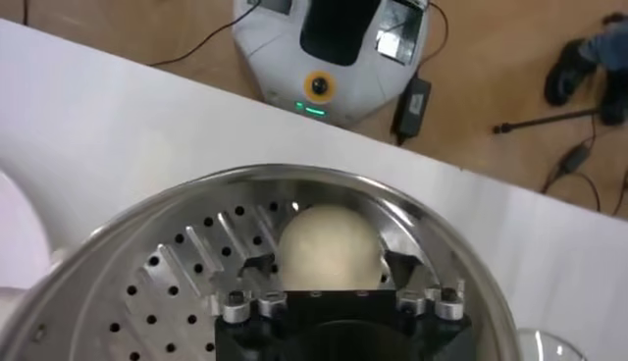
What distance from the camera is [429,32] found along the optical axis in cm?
119.9

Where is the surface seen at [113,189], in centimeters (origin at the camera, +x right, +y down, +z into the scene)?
(-22.4, 0.3, 35.4)

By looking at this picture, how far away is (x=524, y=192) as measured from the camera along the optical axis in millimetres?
451

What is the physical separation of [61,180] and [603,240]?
28.42 inches

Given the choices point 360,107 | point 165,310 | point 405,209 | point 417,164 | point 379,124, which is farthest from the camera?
point 379,124

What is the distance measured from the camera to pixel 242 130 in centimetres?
38.1

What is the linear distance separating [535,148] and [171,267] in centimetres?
146.7

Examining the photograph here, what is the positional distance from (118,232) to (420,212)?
17.0cm

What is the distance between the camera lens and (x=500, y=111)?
4.147ft

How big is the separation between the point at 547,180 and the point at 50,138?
1558 millimetres

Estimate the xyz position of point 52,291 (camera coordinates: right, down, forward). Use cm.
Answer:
(-12.7, 5.1, 15.4)

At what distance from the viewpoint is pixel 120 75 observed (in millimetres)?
352

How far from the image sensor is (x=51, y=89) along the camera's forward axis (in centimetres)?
33.9

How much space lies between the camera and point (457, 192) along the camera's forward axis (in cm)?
43.3

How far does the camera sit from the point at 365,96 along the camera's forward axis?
926 mm

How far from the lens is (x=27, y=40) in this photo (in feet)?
1.10

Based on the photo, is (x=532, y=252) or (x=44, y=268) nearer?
(x=44, y=268)

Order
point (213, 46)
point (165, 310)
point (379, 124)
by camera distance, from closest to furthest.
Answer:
1. point (165, 310)
2. point (213, 46)
3. point (379, 124)

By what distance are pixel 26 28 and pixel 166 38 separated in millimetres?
771

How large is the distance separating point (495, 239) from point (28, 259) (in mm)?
554

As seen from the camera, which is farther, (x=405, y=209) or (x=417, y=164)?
(x=417, y=164)

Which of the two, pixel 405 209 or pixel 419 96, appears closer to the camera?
pixel 405 209

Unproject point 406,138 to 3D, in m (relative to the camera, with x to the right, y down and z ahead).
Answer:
(0.331, -0.176, 1.188)
